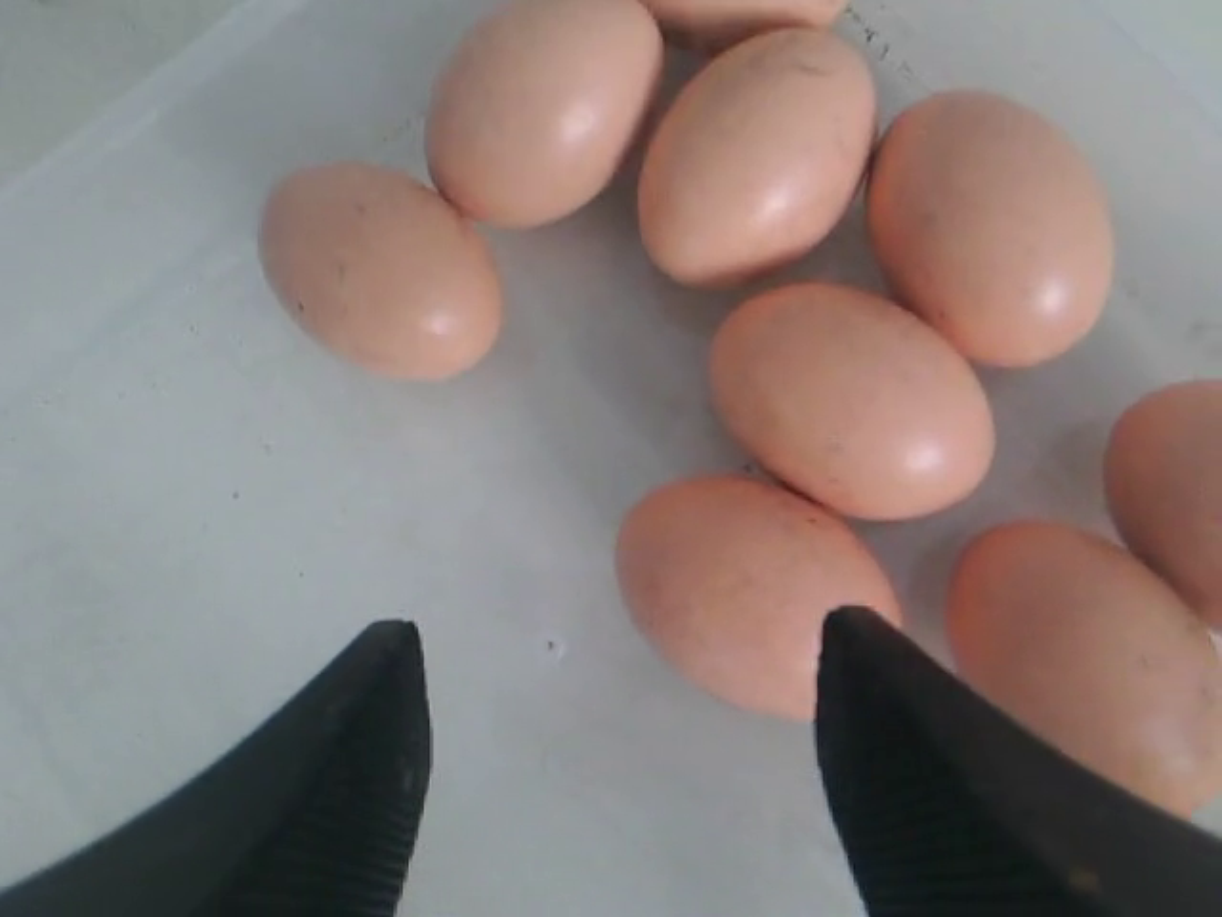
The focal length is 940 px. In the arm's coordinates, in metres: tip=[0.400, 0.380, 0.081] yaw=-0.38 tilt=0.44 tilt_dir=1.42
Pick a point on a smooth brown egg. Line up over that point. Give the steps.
Smooth brown egg: pixel (837, 390)
Going straight down, the gripper lands at: (644, 617)
Gap right in the image ≈ 0.035 m
Gap up in the image ≈ 0.043 m
Image right, in the arm's axes = (cos(yaw), sin(yaw)) = (cos(-0.38), sin(-0.38)) = (0.929, -0.371)
Image up, in the arm's axes = (-sin(yaw), cos(yaw)) = (0.371, 0.929)
Move = gap right × image right + gap up × image up = 0.035 × (0.929, -0.371) + 0.043 × (0.371, 0.929) = (0.048, 0.027) m
Target = tip + move = (0.400, 0.380) + (0.048, 0.027) = (0.448, 0.407) m
Length of the move = √(0.048² + 0.027²) = 0.055 m
Lined up before the move (within 0.02 m)? 0.055 ≥ 0.02, so no
